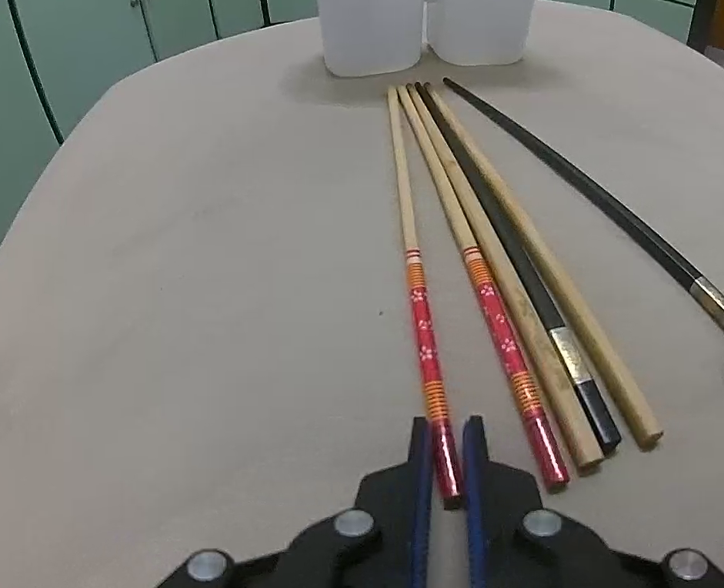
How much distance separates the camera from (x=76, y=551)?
110 mm

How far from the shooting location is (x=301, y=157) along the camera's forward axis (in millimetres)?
228

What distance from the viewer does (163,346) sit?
0.159m

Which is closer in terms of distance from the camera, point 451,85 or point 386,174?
point 386,174

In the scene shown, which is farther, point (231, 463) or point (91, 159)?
point (91, 159)

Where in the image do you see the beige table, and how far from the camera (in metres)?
(175, 276), 0.183 metres

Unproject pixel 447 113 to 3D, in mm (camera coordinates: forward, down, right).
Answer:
(235, -96, 42)

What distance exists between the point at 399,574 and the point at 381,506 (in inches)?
0.76

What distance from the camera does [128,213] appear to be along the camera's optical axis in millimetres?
222

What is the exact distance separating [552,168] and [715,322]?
0.337ft

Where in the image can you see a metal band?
[570,355]

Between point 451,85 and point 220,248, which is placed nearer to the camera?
point 220,248

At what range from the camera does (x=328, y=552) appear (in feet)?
0.236

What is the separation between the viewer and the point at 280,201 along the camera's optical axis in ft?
0.670

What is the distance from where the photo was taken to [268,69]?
0.318 m

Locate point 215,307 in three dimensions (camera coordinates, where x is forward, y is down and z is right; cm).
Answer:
(16.7, 0.4, -5.4)

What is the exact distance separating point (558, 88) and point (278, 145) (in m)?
0.172

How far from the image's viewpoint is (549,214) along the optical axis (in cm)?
17.7

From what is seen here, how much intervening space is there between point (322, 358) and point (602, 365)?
0.280ft
